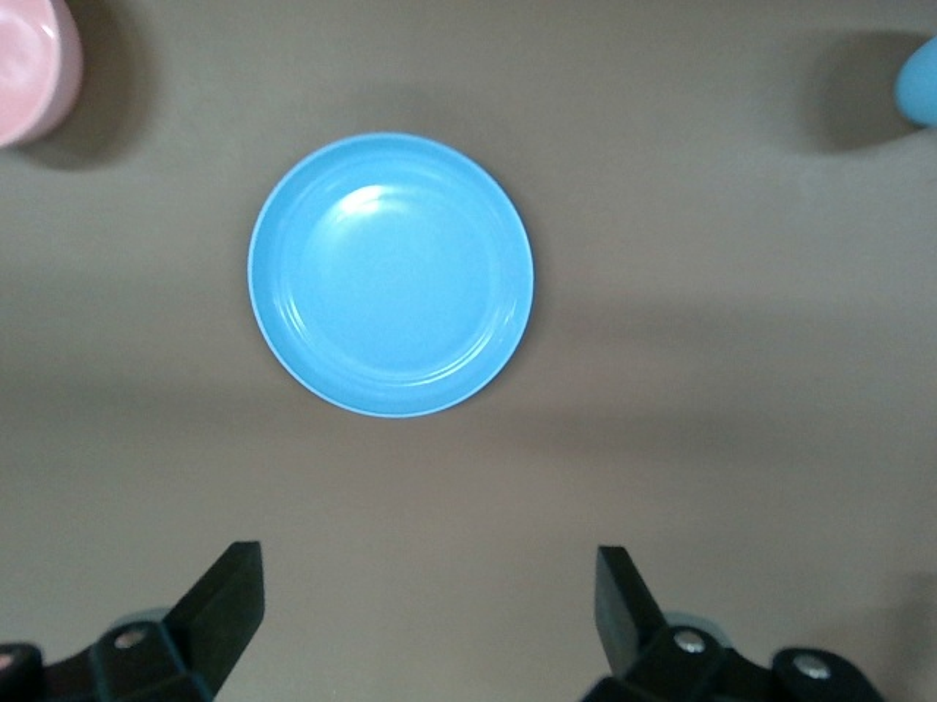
Prompt: please estimate depth for the blue plate @ (391, 275)
Response: around 16.1 inches

Prompt: Where is the blue plate @ (391, 275) left-right relative to the gripper fingers, and how far?
Response: left 1.8 inches

Prompt: In the end effector frame, what up/down move lines me up with the blue plate @ (391, 275)?
Response: up 3.4 inches

